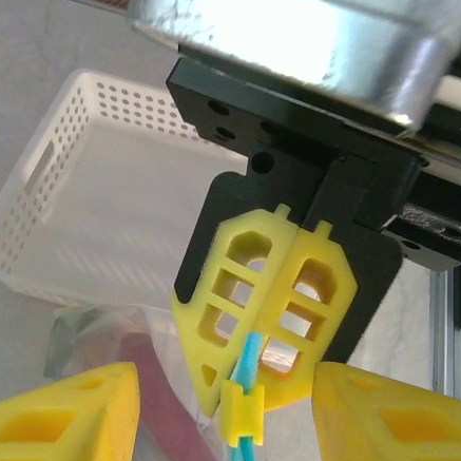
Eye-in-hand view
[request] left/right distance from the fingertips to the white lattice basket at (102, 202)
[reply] left 14.0 cm
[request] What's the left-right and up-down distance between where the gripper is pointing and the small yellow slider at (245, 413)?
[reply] right 0.5 cm, down 1.9 cm
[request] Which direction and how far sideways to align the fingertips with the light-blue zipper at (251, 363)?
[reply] right 0.7 cm
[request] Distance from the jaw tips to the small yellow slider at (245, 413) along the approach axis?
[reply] approximately 0.9 cm
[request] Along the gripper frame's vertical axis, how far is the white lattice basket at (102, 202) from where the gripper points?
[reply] down 11.1 cm
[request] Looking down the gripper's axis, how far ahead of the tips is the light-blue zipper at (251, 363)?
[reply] approximately 1.5 cm
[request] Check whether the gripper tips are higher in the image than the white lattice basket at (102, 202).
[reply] no
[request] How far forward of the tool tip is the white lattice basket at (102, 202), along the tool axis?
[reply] approximately 37.9 cm
